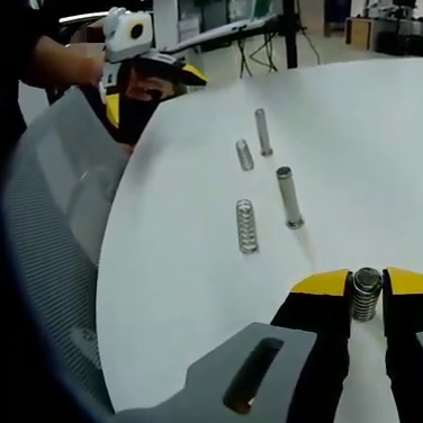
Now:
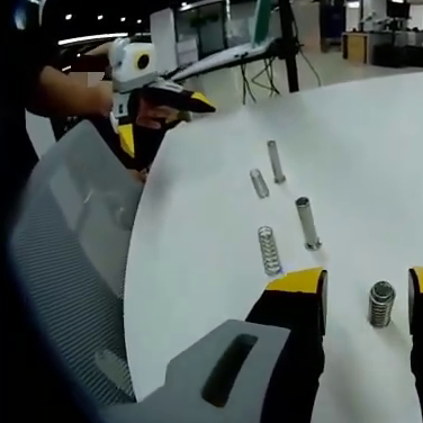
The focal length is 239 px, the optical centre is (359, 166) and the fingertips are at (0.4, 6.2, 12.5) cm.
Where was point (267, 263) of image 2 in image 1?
[242, 239]
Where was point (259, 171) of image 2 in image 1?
[245, 142]
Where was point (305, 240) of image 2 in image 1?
[286, 216]
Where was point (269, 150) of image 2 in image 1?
[257, 120]
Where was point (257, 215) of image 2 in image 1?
[238, 188]
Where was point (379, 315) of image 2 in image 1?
[363, 307]
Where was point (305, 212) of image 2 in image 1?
[286, 183]
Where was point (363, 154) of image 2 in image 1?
[359, 131]
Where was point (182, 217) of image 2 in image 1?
[164, 189]
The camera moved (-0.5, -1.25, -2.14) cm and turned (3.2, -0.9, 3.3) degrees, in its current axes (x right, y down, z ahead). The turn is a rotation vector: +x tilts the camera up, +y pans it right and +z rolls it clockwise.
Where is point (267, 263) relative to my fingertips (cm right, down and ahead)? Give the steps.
In image 1: (242, 239)
Lens distortion: too large to triangulate
Depth by eye ≈ 19.9 cm
Right of the camera ≈ -8.6 cm
Down from the camera ≈ 9.1 cm
Offset = (right, down, depth) - fingertips = (-8.6, 9.1, 19.9) - (0.4, 6.2, 12.5) = (-9.0, 2.9, 7.4) cm
If I closed now, would that point be between the fingertips? no
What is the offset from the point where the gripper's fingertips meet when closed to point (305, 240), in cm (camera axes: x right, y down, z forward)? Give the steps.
In image 1: (286, 216)
Lens distortion: too large to triangulate
Depth by eye ≈ 21.8 cm
Right of the camera ≈ -5.2 cm
Down from the camera ≈ 7.1 cm
Offset = (right, down, depth) - fingertips = (-5.2, 7.1, 21.8) - (0.4, 6.2, 12.5) = (-5.6, 0.9, 9.3) cm
If I closed now, would that point be between the fingertips? no
